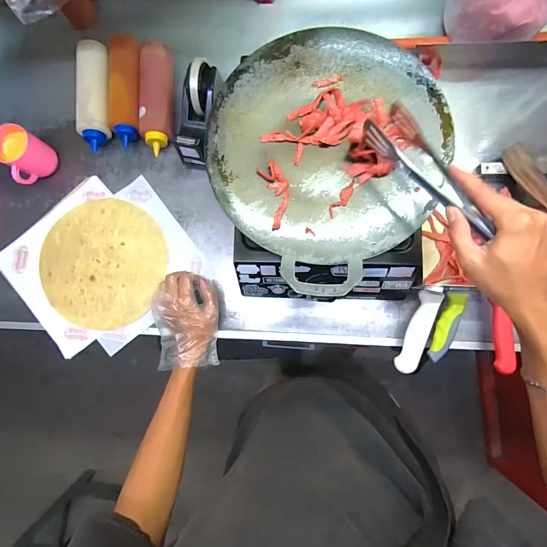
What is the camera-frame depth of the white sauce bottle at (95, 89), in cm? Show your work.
Opposite edges: (88, 39), (95, 153)
Physical size across the view ≈ 22.3 cm
Size in pixels = √((95 − 88)² + (153 − 39)²) = 114 px
Focal length ≈ 320 px
Depth = focal length × physical size ÷ size in pixels = 320 × 22.3 ÷ 114 = 62.6 cm
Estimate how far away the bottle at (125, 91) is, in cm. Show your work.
Opposite edges: (125, 34), (123, 147)
Physical size across the view ≈ 21.8 cm
Size in pixels = √((125 − 123)² + (147 − 34)²) = 113 px
Depth = focal length × physical size ÷ size in pixels = 320 × 21.8 ÷ 113 = 61.7 cm
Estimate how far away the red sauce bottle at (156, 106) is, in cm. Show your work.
Opposite edges: (156, 42), (155, 157)
Physical size across the view ≈ 22.0 cm
Size in pixels = √((156 − 155)² + (157 − 42)²) = 115 px
Depth = focal length × physical size ÷ size in pixels = 320 × 22.0 ÷ 115 = 61.2 cm
